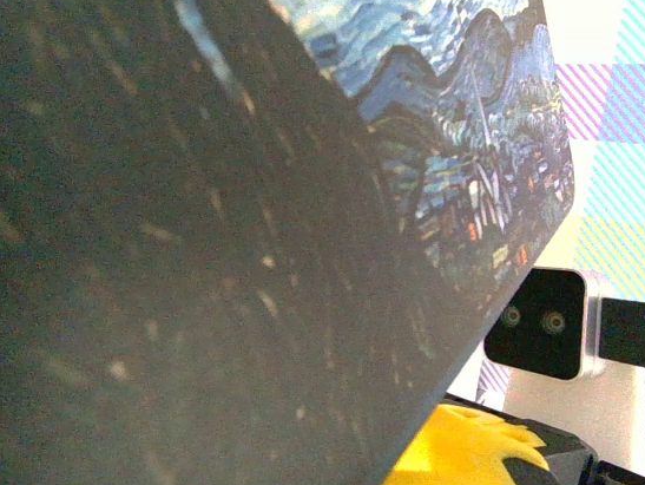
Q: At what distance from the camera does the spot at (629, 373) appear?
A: 6.5 inches.
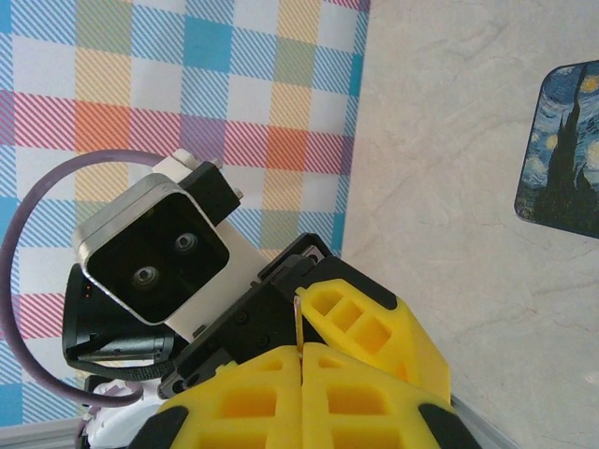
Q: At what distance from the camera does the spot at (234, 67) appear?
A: 27.9 inches.
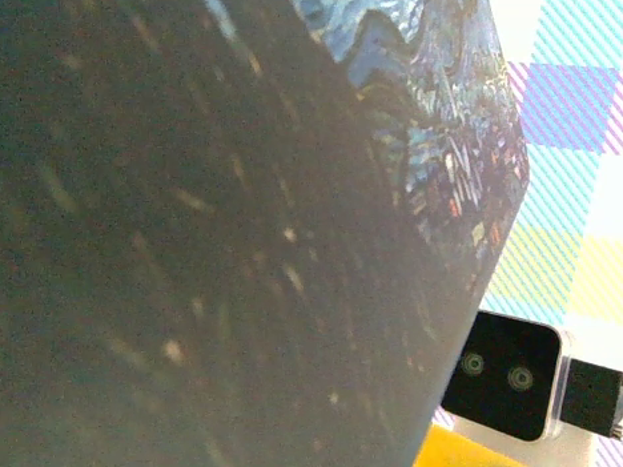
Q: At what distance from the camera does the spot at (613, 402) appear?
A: 7.0 inches.
